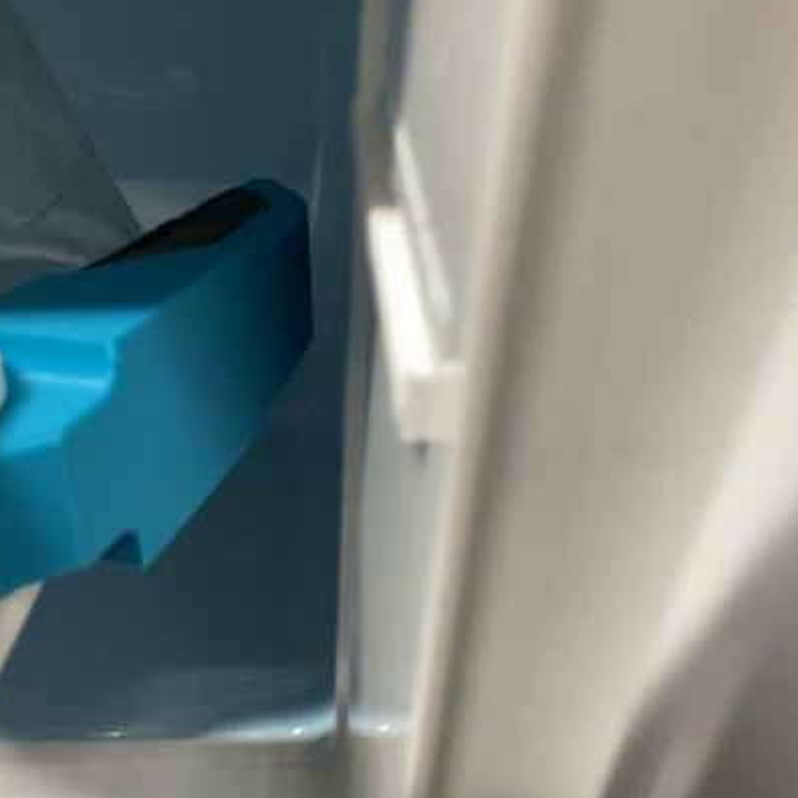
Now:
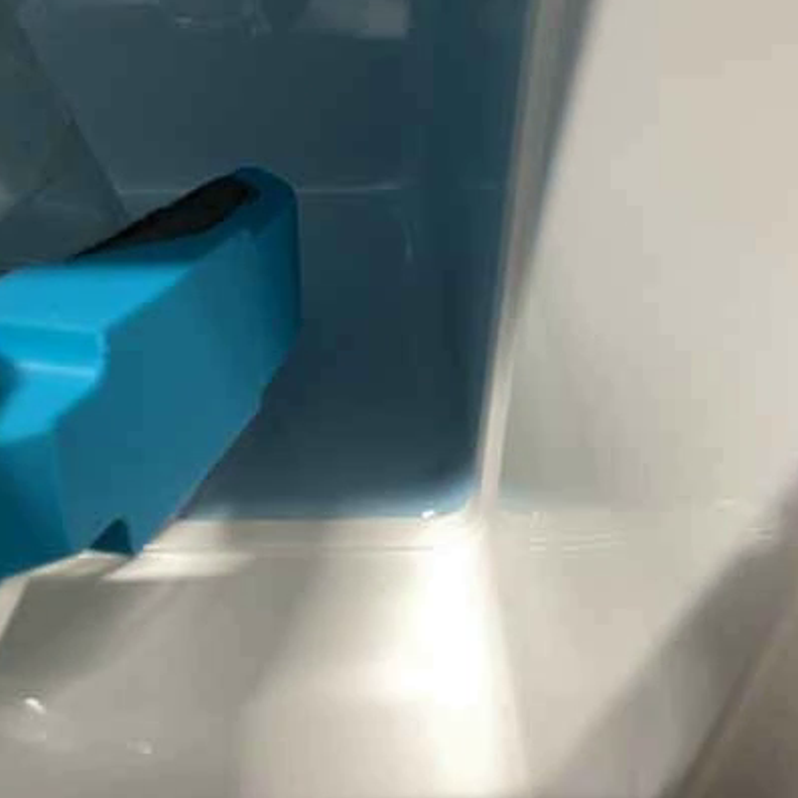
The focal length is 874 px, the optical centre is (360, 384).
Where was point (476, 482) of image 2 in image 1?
[329, 697]
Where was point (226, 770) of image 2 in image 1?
out of view
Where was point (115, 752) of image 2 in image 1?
out of view
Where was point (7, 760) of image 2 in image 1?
out of view
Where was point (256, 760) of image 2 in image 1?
out of view
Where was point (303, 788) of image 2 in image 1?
out of view
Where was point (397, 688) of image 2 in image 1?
out of view
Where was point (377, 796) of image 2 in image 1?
out of view
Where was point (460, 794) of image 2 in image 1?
out of view
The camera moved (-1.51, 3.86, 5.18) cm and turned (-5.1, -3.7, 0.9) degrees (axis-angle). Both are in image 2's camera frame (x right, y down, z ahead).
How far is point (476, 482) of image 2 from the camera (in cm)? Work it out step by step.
Same point in image 1: (329, 697)
Lens distortion: small
With the camera's turn undone = (329, 697) rotated by (5.1, 3.7, -0.9) degrees = (390, 612)
Disparity in y = 612 − 482 = 130 px
Pixels from centre = 612 − 384 = 228 px
Depth = (focal length × move down − pixels from centre × move ahead) / disparity = (874 × 3.86 − 228 × 5.18) / 130 = (3373.64 − 1181.04) / 130 = 2192.6 / 130 = 16.9 cm
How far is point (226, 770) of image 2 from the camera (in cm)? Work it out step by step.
Same point in image 1: out of view, so can't triangulate
Estimated depth ≈ 14.0 cm
